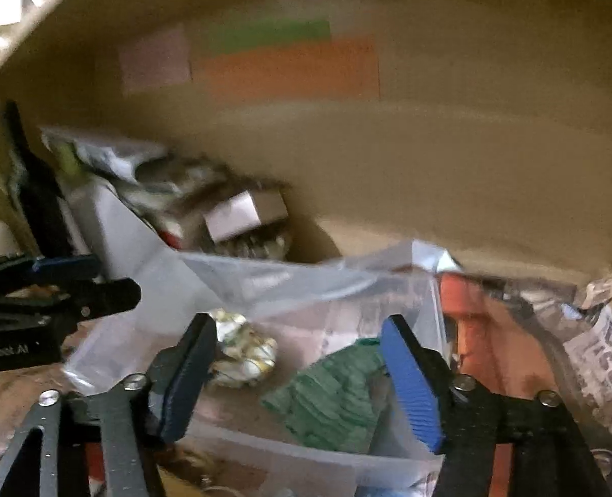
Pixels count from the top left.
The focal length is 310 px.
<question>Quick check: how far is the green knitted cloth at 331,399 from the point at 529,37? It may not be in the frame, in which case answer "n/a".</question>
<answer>Approximately 357 millimetres</answer>
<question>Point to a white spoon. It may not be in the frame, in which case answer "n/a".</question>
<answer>n/a</answer>
